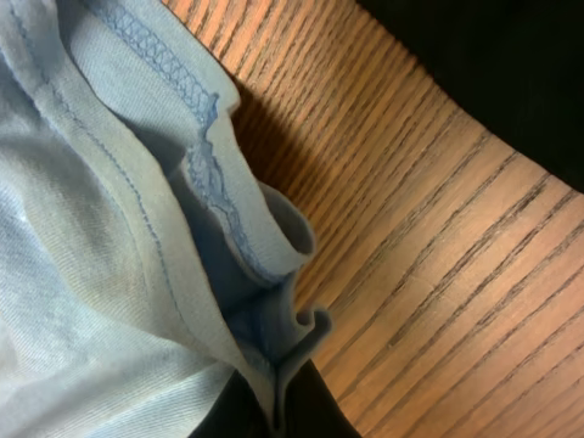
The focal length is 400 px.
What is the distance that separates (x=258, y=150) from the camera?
0.116m

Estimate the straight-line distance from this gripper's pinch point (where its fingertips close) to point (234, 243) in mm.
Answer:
38

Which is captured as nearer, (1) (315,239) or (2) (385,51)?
(2) (385,51)

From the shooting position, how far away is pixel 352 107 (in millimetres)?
110

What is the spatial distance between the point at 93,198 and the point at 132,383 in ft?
0.221

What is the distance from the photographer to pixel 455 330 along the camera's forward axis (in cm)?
13.6

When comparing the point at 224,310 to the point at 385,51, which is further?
the point at 224,310

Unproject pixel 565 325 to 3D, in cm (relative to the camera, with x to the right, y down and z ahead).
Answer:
(8.9, 3.5, 13.2)

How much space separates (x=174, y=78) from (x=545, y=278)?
127 millimetres

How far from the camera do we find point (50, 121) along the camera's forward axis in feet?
0.370

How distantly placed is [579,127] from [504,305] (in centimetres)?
5.9

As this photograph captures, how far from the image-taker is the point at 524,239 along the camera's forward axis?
0.397 ft

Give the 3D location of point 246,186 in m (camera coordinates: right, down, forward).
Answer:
(-0.013, -0.009, 0.113)

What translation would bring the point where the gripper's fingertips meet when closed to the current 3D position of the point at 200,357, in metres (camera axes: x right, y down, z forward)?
(-0.026, 0.011, 0.034)

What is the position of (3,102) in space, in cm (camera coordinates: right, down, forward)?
(-8.5, -3.4, 11.2)

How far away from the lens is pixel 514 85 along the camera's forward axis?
0.102 metres

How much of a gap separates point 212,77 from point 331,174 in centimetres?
4.4

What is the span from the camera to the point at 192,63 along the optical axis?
0.349 feet

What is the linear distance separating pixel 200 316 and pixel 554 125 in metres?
0.111

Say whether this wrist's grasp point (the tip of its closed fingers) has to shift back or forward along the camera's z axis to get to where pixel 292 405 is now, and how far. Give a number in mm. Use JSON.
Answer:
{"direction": "back", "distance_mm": 32}

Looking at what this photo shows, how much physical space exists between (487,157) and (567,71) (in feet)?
0.088

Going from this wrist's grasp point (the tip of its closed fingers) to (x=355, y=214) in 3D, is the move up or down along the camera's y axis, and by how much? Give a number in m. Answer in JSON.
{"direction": "up", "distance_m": 0.036}

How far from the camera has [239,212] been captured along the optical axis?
0.115 metres

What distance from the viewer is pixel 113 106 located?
0.112m
